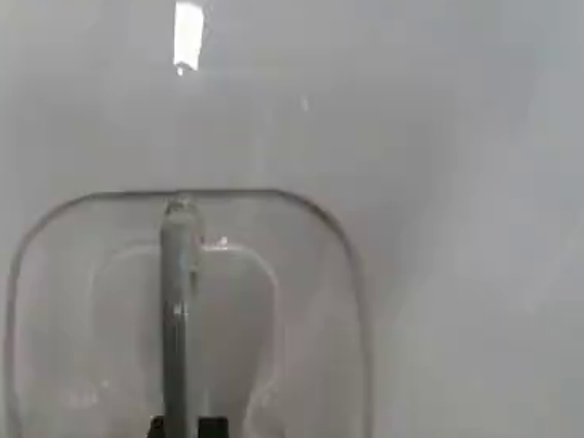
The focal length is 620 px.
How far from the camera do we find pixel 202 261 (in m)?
0.156

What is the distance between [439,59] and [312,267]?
0.060 m

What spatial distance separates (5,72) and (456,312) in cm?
12.8

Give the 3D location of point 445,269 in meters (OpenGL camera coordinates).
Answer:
(0.039, -0.013, -0.166)

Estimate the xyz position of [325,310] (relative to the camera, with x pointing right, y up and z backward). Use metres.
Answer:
(0.008, -0.024, -0.164)

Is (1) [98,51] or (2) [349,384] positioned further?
(2) [349,384]

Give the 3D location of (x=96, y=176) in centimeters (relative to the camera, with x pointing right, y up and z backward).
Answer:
(-4.8, 1.0, -14.9)

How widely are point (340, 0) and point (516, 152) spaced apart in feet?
0.193

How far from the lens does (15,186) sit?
14.6cm

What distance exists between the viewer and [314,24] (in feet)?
0.493

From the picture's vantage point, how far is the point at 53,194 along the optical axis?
0.148 meters

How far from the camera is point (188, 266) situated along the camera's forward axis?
149 mm

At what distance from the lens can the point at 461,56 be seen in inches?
6.18

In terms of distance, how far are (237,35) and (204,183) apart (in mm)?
36

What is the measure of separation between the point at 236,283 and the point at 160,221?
0.025m

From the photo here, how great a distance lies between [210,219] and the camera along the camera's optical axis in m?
0.156

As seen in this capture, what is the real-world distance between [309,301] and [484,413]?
5.8 cm

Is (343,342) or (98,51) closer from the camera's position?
(98,51)

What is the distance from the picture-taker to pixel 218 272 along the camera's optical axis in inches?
6.22

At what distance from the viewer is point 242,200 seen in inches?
6.14
